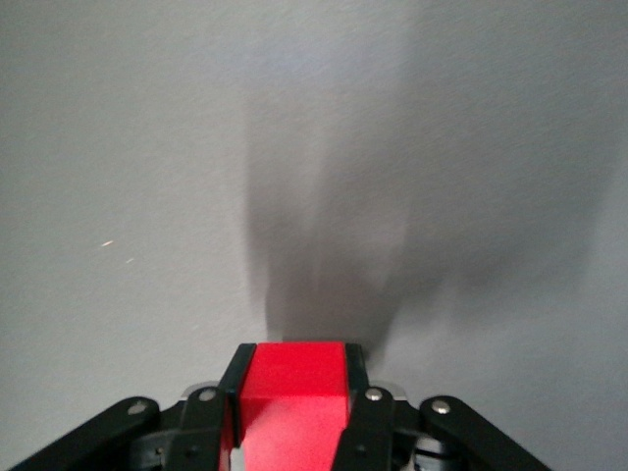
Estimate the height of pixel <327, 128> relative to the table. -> around 0 inches
